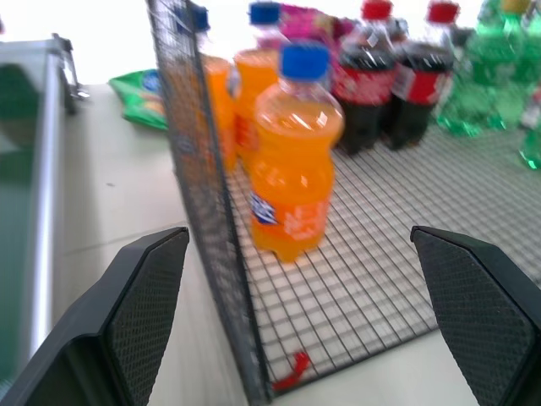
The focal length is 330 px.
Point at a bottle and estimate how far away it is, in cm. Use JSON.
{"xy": [299, 120], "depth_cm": 20.3}
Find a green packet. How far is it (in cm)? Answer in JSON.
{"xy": [138, 89], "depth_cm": 43.5}
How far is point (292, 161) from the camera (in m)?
0.214
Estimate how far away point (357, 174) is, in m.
0.373
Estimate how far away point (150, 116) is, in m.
0.395
